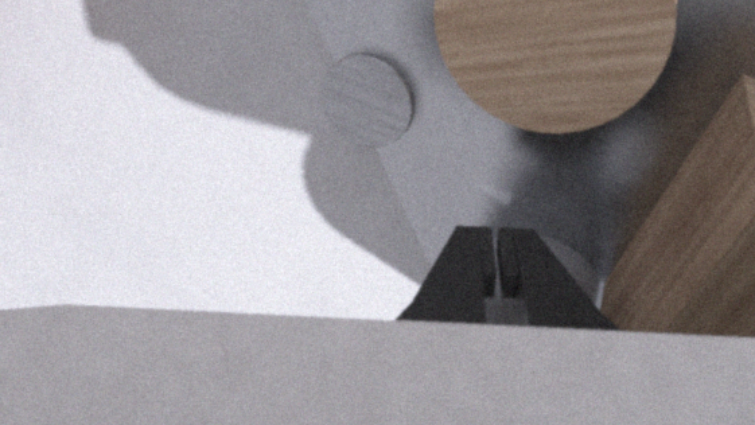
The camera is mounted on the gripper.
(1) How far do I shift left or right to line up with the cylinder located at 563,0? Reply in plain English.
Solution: For the cylinder located at 563,0: 0.4 cm right.
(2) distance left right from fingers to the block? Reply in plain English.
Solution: Roughly 2.6 cm right.
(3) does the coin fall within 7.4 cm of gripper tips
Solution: Yes
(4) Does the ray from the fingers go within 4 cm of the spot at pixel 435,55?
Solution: Yes
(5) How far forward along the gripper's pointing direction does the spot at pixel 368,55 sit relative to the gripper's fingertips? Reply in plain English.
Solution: 2.3 cm ahead.
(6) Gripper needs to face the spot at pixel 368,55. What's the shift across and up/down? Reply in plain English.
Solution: 2.3 cm left and 2.5 cm up, roughly.
